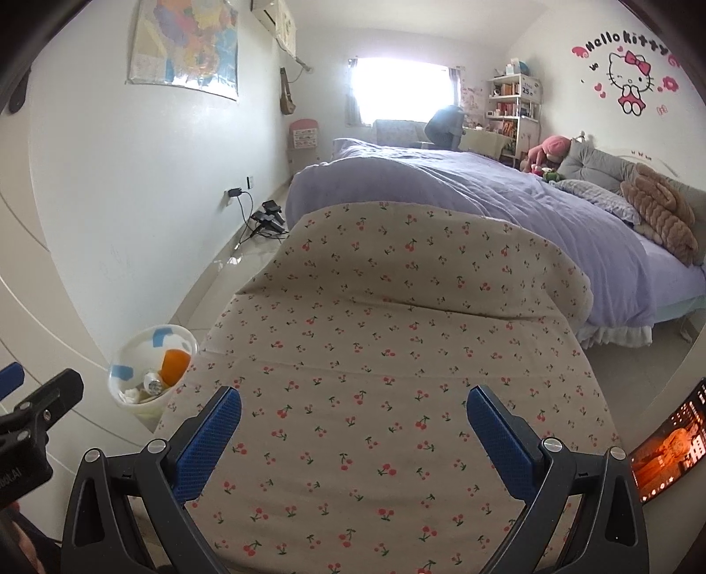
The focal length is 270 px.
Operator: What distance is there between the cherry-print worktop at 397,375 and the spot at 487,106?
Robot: About 3711 mm
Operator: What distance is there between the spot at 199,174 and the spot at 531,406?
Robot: About 1317 mm
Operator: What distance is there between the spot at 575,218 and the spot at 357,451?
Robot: About 652 mm
